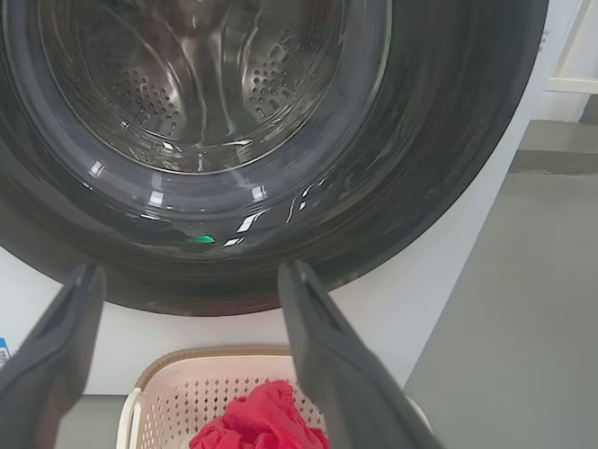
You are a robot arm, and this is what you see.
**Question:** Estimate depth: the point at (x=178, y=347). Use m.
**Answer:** 0.520 metres

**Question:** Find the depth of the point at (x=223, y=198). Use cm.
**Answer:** 45.5 centimetres

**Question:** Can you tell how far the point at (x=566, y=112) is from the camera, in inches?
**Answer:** 67.0 inches

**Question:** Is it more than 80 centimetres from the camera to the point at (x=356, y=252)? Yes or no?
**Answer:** no

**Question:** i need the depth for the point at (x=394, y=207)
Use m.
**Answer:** 0.410 metres

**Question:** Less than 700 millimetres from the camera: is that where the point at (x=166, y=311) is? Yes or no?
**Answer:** yes

